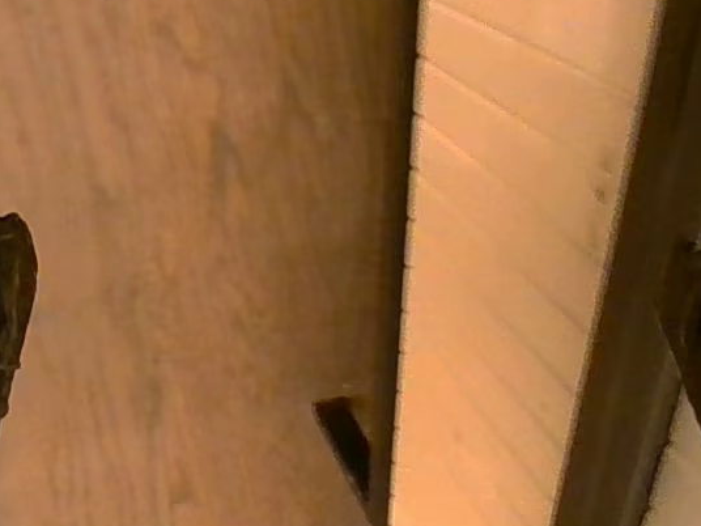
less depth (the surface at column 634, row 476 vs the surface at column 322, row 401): The surface at column 634, row 476.
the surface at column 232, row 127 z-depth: 41.9 centimetres.
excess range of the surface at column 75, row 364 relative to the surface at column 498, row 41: 18.9 centimetres.
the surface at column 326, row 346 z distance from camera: 50.1 centimetres.
